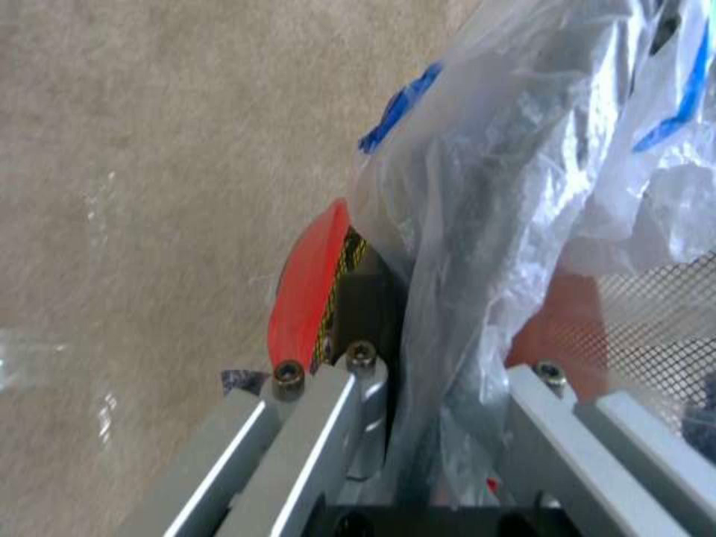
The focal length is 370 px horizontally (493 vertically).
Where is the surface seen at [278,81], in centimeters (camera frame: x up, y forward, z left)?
(17.9, 46.5, 10.1)

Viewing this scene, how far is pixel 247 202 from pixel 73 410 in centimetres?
22.9

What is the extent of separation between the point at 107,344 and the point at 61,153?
5.79 inches

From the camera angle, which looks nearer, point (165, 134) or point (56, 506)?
point (56, 506)

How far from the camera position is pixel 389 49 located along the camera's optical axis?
551 mm

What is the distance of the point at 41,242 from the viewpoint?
1.115 ft

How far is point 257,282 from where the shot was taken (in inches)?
16.67

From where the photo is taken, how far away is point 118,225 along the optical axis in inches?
14.46

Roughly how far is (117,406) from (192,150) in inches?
8.39

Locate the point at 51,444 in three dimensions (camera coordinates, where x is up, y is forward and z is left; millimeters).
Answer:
(-122, 332, 282)

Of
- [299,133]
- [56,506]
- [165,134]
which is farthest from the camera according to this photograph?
[299,133]

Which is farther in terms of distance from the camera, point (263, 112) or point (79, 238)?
point (263, 112)

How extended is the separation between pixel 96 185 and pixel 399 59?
42.0 centimetres

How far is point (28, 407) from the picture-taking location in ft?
1.074

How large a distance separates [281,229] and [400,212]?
0.348 meters

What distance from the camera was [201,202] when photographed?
40.4 cm

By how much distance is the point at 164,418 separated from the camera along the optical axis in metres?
0.372

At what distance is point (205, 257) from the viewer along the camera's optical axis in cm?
40.1

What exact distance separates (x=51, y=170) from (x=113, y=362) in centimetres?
15.1

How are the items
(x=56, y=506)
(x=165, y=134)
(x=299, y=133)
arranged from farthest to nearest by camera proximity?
(x=299, y=133), (x=165, y=134), (x=56, y=506)

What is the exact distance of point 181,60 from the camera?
411 mm

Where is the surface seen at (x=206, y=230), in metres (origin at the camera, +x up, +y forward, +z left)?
(0.032, 0.404, 0.167)

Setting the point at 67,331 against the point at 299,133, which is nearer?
the point at 67,331
